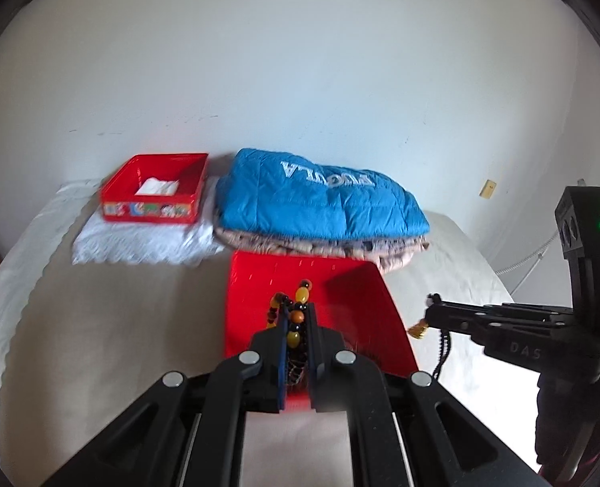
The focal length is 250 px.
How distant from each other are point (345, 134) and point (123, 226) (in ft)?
2.004

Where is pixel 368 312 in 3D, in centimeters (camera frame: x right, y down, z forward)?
(12.2, 12.3, 41.7)

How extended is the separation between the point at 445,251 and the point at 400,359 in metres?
0.474

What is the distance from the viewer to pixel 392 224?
1.626ft

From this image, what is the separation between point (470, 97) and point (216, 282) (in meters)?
0.961

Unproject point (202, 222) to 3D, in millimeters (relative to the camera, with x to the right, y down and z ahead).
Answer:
(-191, -43, 457)

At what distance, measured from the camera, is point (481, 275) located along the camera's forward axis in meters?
0.605

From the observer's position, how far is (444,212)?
2.944 feet

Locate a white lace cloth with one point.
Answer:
(143,240)

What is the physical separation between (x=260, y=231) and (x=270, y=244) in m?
0.035

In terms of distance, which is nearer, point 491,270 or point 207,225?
point 207,225

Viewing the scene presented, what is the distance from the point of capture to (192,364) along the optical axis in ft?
0.917

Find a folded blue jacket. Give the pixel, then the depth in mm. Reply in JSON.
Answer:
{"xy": [318, 204], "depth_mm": 476}

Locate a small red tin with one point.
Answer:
(155, 192)

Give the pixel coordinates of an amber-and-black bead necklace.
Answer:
(295, 329)

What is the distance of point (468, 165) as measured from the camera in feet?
2.527

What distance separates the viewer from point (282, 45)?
18.43 inches

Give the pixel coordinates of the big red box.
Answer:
[311,277]

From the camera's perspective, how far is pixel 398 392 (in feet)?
0.220

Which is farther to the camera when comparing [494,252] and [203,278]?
[494,252]

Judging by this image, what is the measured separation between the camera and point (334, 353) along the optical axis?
83 mm

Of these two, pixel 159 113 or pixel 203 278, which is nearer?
pixel 203 278
